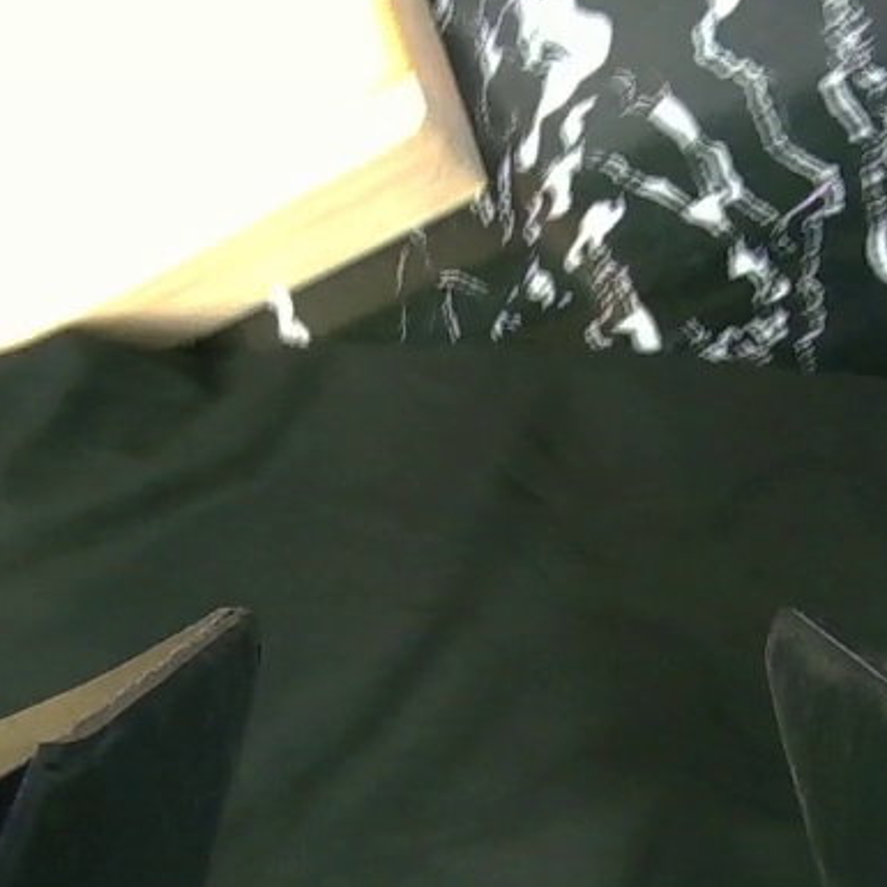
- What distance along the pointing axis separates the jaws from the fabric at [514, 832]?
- 2.0 cm
